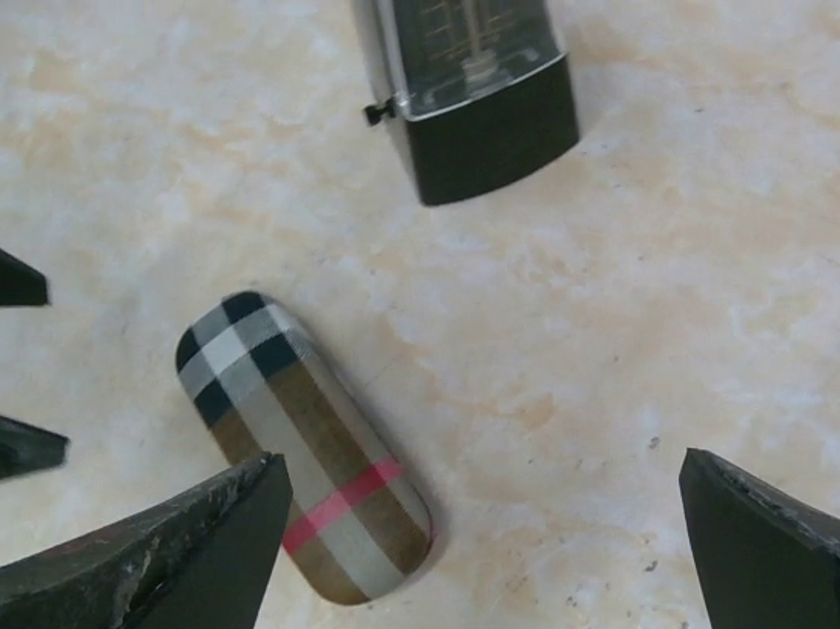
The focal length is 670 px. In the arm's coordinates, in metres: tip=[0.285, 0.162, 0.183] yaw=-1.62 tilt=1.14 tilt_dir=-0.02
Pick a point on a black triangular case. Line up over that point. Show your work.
Black triangular case: pixel (472, 92)
Going straight down, the gripper lands at: (510, 513)
Offset right in the image ≈ -0.015 m
Offset up in the image ≈ 0.176 m
Image right, in the arm's axes = (cos(yaw), sin(yaw)) = (cos(-1.62), sin(-1.62)) = (-0.049, -0.999)
Image up, in the arm's axes = (-sin(yaw), cos(yaw)) = (0.999, -0.049)
Move = offset right · image right + offset up · image up = -0.015 · (-0.049, -0.999) + 0.176 · (0.999, -0.049) = (0.177, 0.006) m
Goal = tip + move = (0.285, 0.162) + (0.177, 0.006) = (0.462, 0.168) m
Length of the move = √(0.177² + 0.006²) = 0.177 m
Lined up already (within 0.02 m)? 0.177 ≥ 0.02, so no
